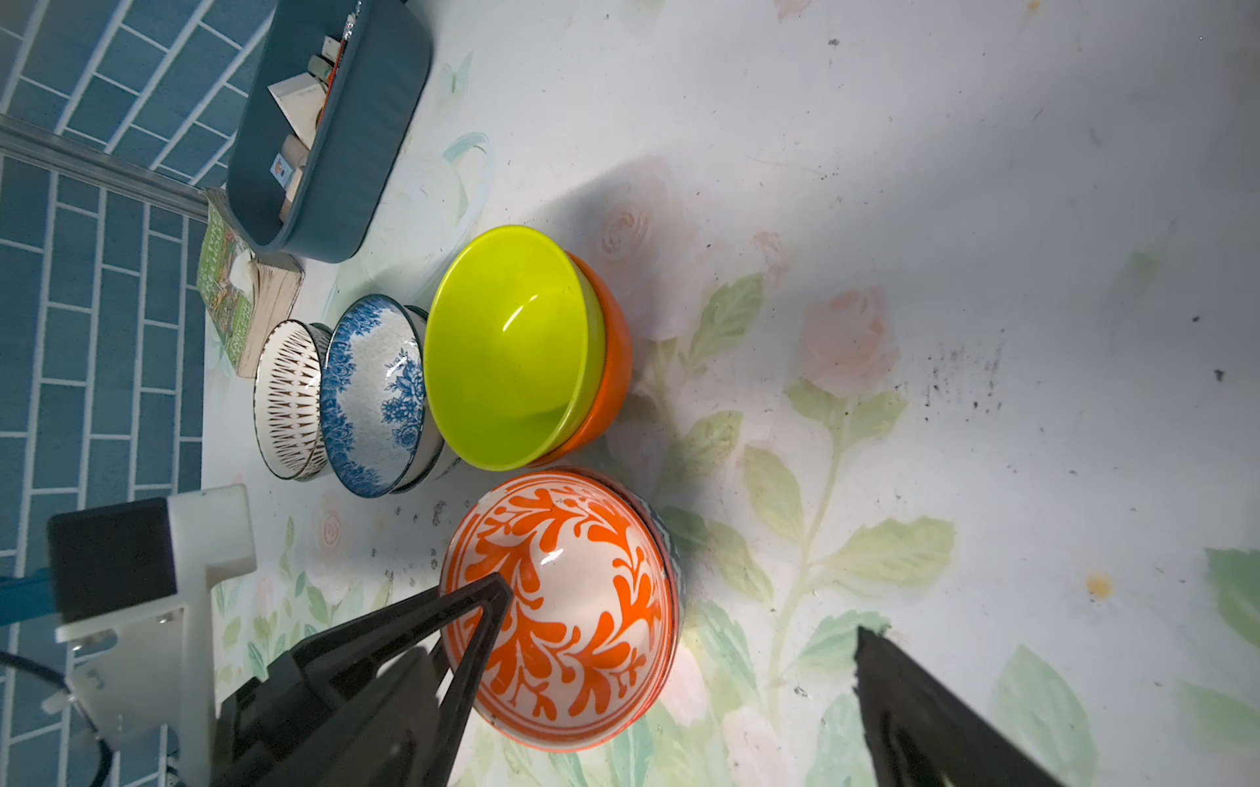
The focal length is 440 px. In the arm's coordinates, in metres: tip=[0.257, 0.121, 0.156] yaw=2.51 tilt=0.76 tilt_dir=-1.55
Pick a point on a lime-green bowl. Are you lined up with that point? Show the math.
Lime-green bowl: pixel (514, 337)
Where the gripper would land, going straight down: (787, 548)
Gap right in the image ≈ -0.142 m
Gap up in the image ≈ 0.107 m
Image right, in the arm's axes = (cos(yaw), sin(yaw)) = (cos(2.51), sin(2.51)) = (-0.807, 0.590)
Image up, in the arm's axes = (-sin(yaw), cos(yaw)) = (-0.590, -0.807)
Move = gap right · image right + gap up · image up = -0.142 · (-0.807, 0.590) + 0.107 · (-0.590, -0.807) = (0.051, -0.170) m
Target = tip + move = (0.257, 0.121) + (0.051, -0.170) = (0.308, -0.049) m
Length of the move = √(0.051² + (-0.170)²) = 0.177 m
Lined up (within 0.02 m)? 0.177 ≥ 0.02, so no
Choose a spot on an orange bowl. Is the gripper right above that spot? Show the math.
Orange bowl: pixel (619, 356)
Where the gripper would land, going straight down: (787, 548)
Gap right in the image ≈ -0.069 m
Gap up in the image ≈ 0.089 m
Image right, in the arm's axes = (cos(yaw), sin(yaw)) = (cos(2.51), sin(2.51)) = (-0.807, 0.590)
Image up, in the arm's axes = (-sin(yaw), cos(yaw)) = (-0.590, -0.807)
Move = gap right · image right + gap up · image up = -0.069 · (-0.807, 0.590) + 0.089 · (-0.590, -0.807) = (0.003, -0.113) m
Target = tip + move = (0.257, 0.121) + (0.003, -0.113) = (0.260, 0.008) m
Length of the move = √(0.003² + (-0.113)²) = 0.113 m
Lined up (within 0.02 m)? 0.113 ≥ 0.02, so no
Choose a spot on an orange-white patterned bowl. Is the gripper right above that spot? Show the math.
Orange-white patterned bowl: pixel (588, 637)
Where the gripper would land, going straight down: (787, 548)
Gap right in the image ≈ -0.087 m
Gap up in the image ≈ -0.042 m
Image right, in the arm's axes = (cos(yaw), sin(yaw)) = (cos(2.51), sin(2.51)) = (-0.807, 0.590)
Image up, in the arm's axes = (-sin(yaw), cos(yaw)) = (-0.590, -0.807)
Move = gap right · image right + gap up · image up = -0.087 · (-0.807, 0.590) + (-0.042) · (-0.590, -0.807) = (0.095, -0.017) m
Target = tip + move = (0.257, 0.121) + (0.095, -0.017) = (0.352, 0.104) m
Length of the move = √(0.095² + (-0.017)²) = 0.097 m
Lined up (within 0.02 m)? 0.097 ≥ 0.02, so no
